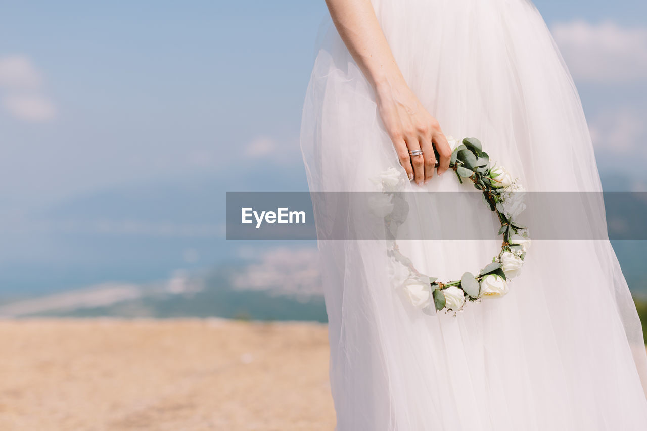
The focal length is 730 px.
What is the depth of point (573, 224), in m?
1.16
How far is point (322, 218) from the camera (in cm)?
114.5
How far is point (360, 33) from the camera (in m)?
1.13
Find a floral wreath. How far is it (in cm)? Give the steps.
Location: (492, 197)
Endpoints: (432, 314), (479, 142)
Apparent span = √((479 - 432)² + (314 - 142)²) = 178 px
Actual span ≈ 27.0 cm
Distance = focal length × actual span / apparent span = 730 × 27.0 / 178 = 110.7 cm
